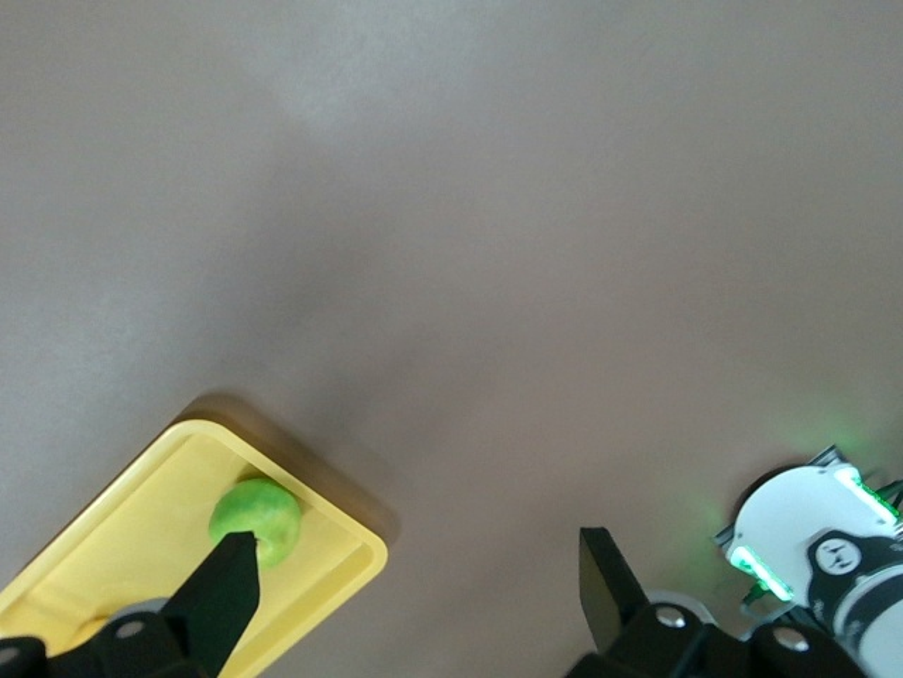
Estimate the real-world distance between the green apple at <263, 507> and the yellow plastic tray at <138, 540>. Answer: approx. 16.5cm
